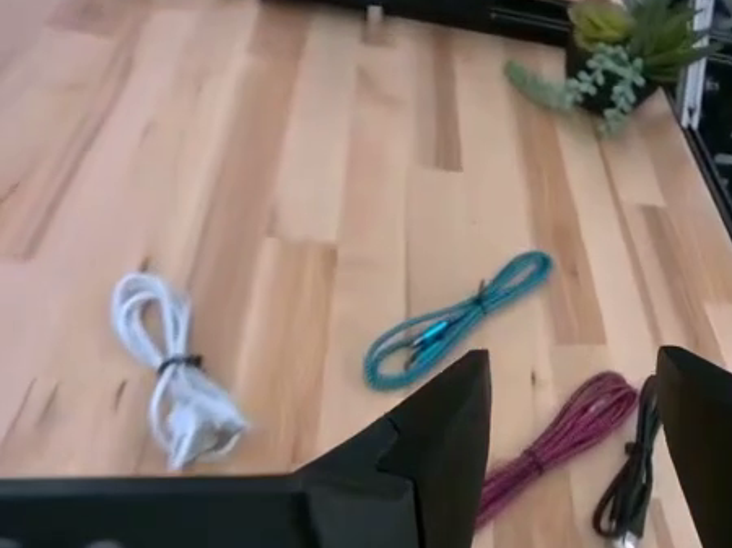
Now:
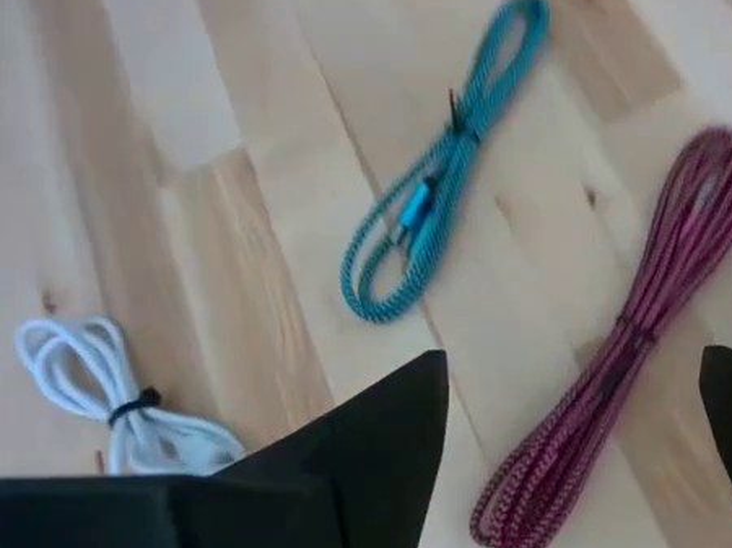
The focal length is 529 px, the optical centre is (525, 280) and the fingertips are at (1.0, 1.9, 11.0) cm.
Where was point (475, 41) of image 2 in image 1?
[504, 262]
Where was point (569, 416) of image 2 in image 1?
[484, 488]
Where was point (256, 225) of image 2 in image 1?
[320, 292]
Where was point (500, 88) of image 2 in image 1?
[508, 293]
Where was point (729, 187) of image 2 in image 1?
[612, 407]
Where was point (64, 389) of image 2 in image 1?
[134, 329]
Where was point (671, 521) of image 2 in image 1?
out of view
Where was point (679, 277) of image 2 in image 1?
[568, 443]
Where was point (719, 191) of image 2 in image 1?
[606, 407]
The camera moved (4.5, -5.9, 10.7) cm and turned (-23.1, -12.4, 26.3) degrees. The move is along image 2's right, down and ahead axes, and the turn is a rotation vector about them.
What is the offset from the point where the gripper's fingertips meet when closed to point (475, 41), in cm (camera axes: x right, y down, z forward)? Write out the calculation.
Same point in image 1: (504, 262)
Lens distortion: small
With the camera's turn undone = (504, 262) rotated by (23.1, 12.4, -26.3) degrees = (561, 23)
Shift in x = 561 - 475 = 86 px
Pixels from centre = 561 - 525 = 36 px
Depth = (focal length * move right - pixels from centre * move ahead) / shift = (529 * 4.5 - 36 * 10.7) / 86 = (2380.5 - 385.2) / 86 = 1995.3 / 86 = 23.2 cm
Right of the camera = (x - centre x) * depth / focal length = (475 - 525) * 23.2 / 529 = -2.2 cm
Down from the camera = (y - centre y) * depth / focal length = (41 - 280) * 23.2 / 529 = -10.5 cm
Offset = (right, down, depth) - fingertips = (-2.2, -10.5, 23.2) - (1.0, 1.9, 11.0) = (-3.2, -12.4, 12.2) cm
Between the fingers? no
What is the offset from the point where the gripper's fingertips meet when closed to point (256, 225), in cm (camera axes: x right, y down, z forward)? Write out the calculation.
Same point in image 1: (320, 292)
Lens distortion: small
With the camera's turn undone = (320, 292) rotated by (23.1, 12.4, -26.3) degrees = (413, 147)
Shift in x = 413 - 256 = 157 px
Pixels from centre = 413 - 525 = -112 px
Depth = (focal length * move right - pixels from centre * move ahead) / shift = (529 * 4.5 - (-112) * 10.7) / 157 = (2380.5 - (-1198.4)) / 157 = 3578.9 / 157 = 22.8 cm
Right of the camera = (x - centre x) * depth / focal length = (256 - 525) * 22.8 / 529 = -11.6 cm
Down from the camera = (y - centre y) * depth / focal length = (225 - 280) * 22.8 / 529 = -2.4 cm
Offset = (right, down, depth) - fingertips = (-11.6, -2.4, 22.8) - (1.0, 1.9, 11.0) = (-12.6, -4.3, 11.8) cm
Between the fingers? no
